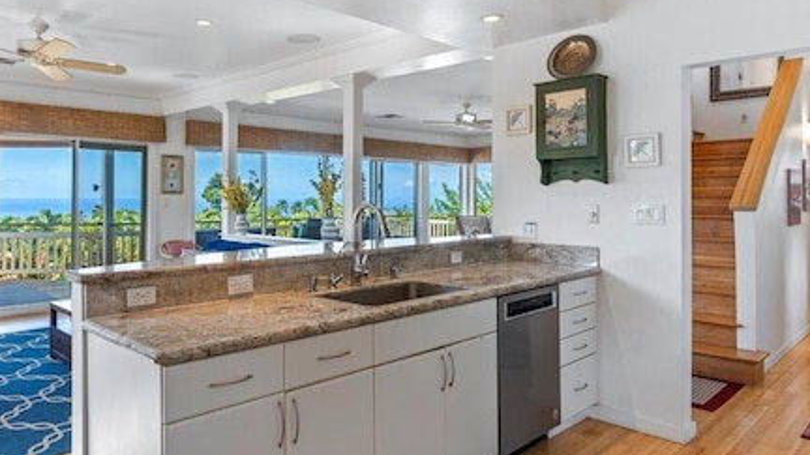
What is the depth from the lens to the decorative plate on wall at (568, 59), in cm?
353.3
